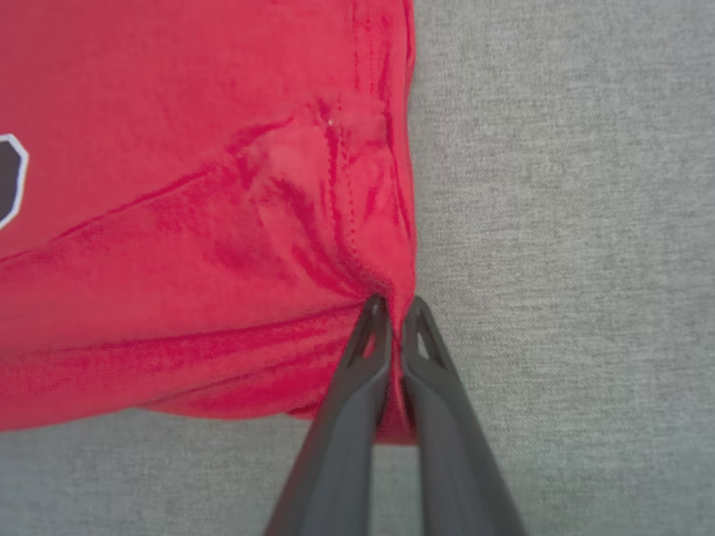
<question>What distance is the point at (485, 369) from the camera at?
[A] 116 millimetres [B] 554 millimetres [C] 253 millimetres [D] 53 millimetres</question>
<answer>[A] 116 millimetres</answer>
<question>Estimate how far from the lens the point at (560, 349) is.
[A] 28 millimetres [B] 71 millimetres [C] 44 millimetres [D] 113 millimetres</question>
<answer>[D] 113 millimetres</answer>
<question>How far away does the point at (161, 273) sit from the point where this was shot?
[A] 60 millimetres [B] 124 millimetres</question>
<answer>[B] 124 millimetres</answer>
<question>How far is it from the point at (578, 137) over to the point at (161, 273)?
[A] 80 millimetres [B] 133 millimetres [C] 49 millimetres</question>
<answer>[B] 133 millimetres</answer>
<question>Let me know the depth of the point at (578, 137).
[A] 119 millimetres [B] 54 millimetres</question>
<answer>[A] 119 millimetres</answer>
<question>Not the pixel distance, the real one: how far is the point at (560, 349) from the point at (148, 297)?
[A] 415 millimetres [B] 122 millimetres [C] 225 millimetres [D] 766 millimetres</question>
<answer>[B] 122 millimetres</answer>
<question>Could you tell me how far apart the point at (485, 369) and the point at (92, 84) really are?
[A] 155 millimetres [B] 298 millimetres [C] 574 millimetres [D] 1104 millimetres</question>
<answer>[A] 155 millimetres</answer>
